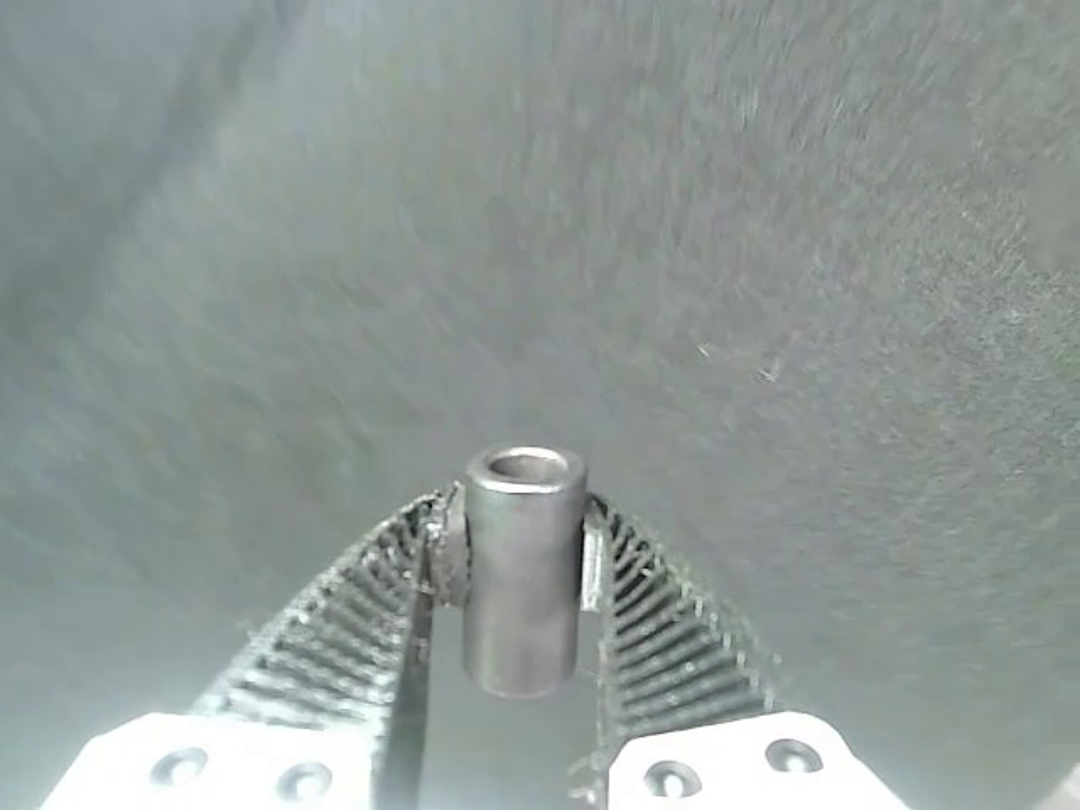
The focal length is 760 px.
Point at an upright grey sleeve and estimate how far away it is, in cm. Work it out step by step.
Location: (522, 567)
Edges: (523, 697), (527, 448)
Span in the image = √((527 − 523)² + (697 − 448)²) = 249 px
True span ≈ 4.2 cm
Distance from the camera = focal length × true span ÷ span in the image = 760 × 4.2 ÷ 249 = 12.8 cm
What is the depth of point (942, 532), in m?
0.219
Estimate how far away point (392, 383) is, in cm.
20.3
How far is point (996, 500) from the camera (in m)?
0.219
